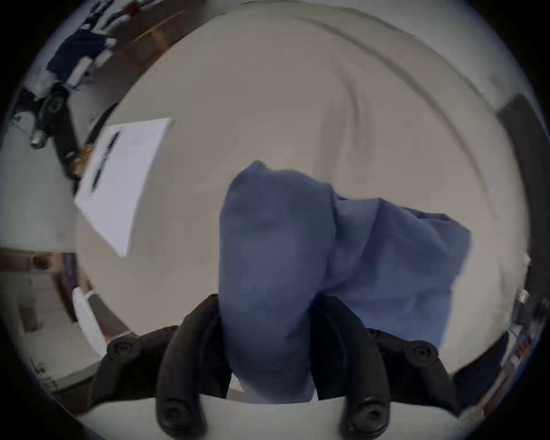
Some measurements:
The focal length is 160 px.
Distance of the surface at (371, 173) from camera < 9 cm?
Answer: No
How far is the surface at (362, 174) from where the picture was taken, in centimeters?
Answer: 16.6 cm
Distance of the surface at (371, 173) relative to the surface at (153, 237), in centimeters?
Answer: 29.1 cm
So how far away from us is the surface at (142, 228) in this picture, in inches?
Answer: 7.3 in
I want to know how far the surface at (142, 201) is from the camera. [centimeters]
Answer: 19.1 cm
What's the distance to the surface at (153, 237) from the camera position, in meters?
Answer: 0.182 m
